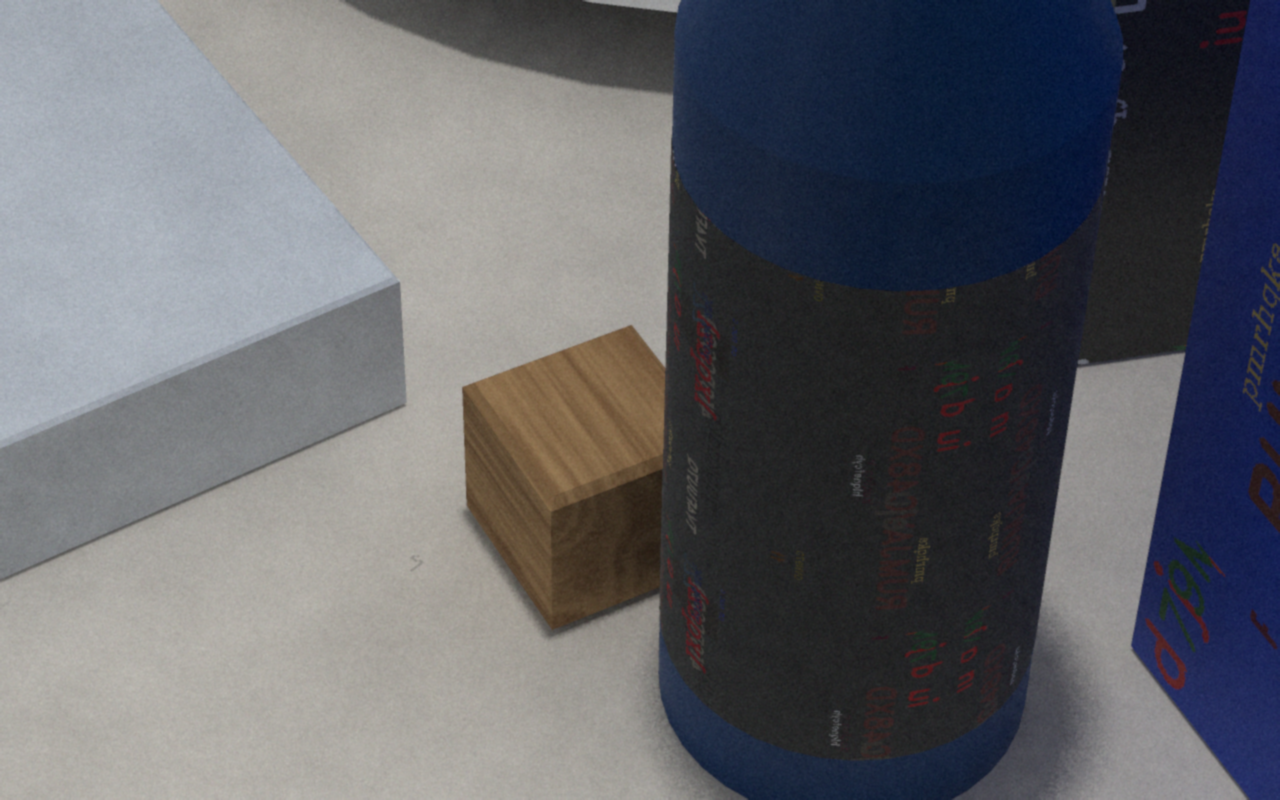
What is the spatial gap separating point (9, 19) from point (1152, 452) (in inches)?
8.29

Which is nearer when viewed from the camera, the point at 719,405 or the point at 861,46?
the point at 861,46

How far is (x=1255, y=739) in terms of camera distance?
47.1 cm

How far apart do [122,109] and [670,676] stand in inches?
5.65

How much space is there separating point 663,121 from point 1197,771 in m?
0.170

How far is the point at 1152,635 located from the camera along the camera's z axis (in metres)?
0.491

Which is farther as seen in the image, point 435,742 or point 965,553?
point 435,742

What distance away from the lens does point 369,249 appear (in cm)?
51.9

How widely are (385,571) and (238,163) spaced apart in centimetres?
7.6

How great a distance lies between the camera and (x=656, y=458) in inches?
19.15

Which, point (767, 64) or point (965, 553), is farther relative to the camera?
point (965, 553)

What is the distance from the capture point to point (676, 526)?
45.6 centimetres

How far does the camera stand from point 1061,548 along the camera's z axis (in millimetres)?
515

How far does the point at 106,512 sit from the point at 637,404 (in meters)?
0.088

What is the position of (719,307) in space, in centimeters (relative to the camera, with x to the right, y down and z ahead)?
(1.0, -1.2, 41.5)

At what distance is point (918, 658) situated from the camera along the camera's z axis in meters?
0.450

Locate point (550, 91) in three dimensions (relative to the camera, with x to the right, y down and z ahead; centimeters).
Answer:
(-1.7, -5.7, 59.4)

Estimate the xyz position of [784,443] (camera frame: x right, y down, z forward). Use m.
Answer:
(0.019, 0.006, 0.423)

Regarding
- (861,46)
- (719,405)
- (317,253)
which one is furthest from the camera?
(317,253)

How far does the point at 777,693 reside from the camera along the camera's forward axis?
0.458 m

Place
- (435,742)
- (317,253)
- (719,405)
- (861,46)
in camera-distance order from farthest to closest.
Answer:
(317,253) → (435,742) → (719,405) → (861,46)

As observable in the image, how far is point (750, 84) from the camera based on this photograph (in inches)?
15.34

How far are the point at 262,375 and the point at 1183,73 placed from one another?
0.500ft
